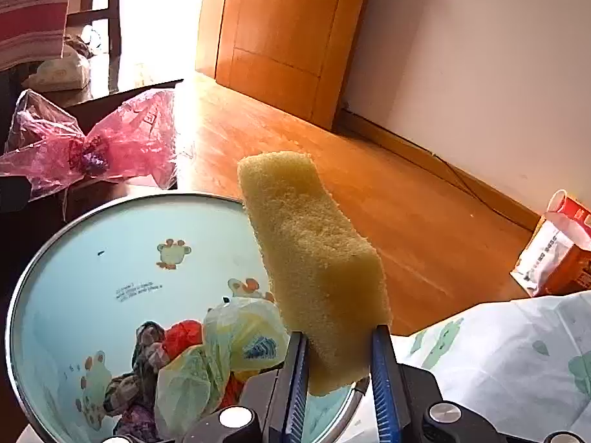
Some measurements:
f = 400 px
Edge to edge, the sponge spans 3.3cm.
The estimated depth of the sponge from the camera is 11.5cm.
